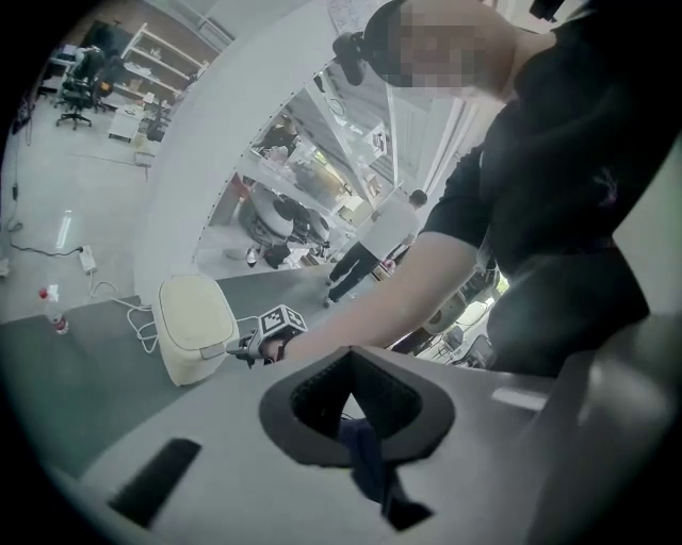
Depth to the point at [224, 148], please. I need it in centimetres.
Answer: About 33.2 cm.
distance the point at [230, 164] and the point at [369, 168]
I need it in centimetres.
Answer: I get 121.0 cm.
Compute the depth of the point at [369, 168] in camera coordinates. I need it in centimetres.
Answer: I'd estimate 128.1 cm.
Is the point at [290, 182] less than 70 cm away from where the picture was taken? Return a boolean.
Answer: false
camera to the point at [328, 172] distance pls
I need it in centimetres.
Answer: Somewhere near 116.4 cm.
